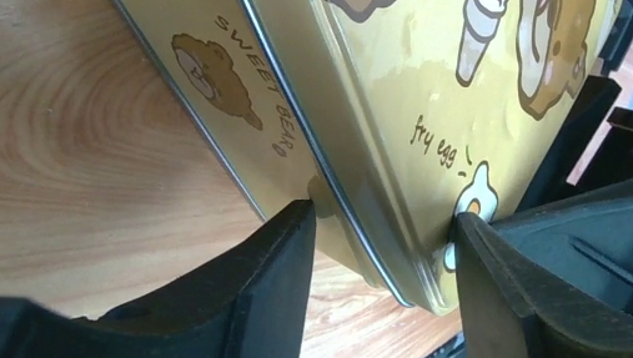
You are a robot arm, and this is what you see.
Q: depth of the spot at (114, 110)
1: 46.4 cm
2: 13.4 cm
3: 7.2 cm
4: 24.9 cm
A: 2
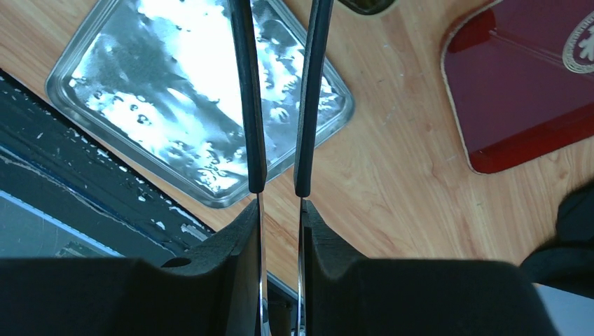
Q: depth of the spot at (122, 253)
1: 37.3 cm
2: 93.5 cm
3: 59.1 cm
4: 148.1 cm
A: 1
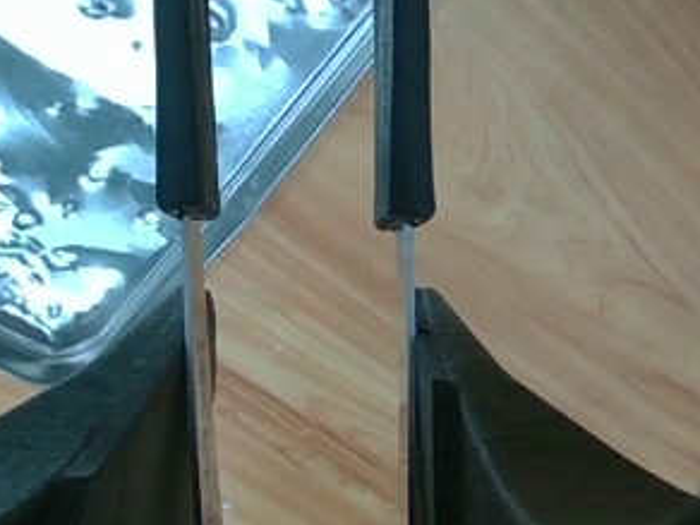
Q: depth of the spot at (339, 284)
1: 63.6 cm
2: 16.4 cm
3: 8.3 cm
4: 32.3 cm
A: 4
